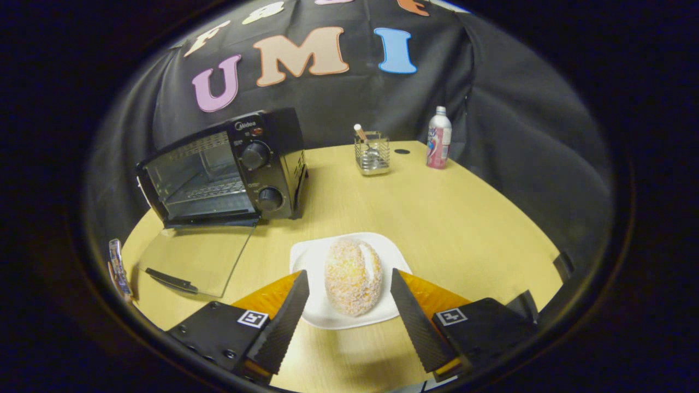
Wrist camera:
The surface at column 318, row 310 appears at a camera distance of 15.2 cm.
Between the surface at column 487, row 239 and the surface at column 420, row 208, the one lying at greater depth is the surface at column 420, row 208.
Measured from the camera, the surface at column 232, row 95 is 45.5 cm away.
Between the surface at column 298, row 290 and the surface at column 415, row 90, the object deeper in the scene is the surface at column 415, row 90.
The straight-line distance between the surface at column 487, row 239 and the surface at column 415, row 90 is 64.7 cm.
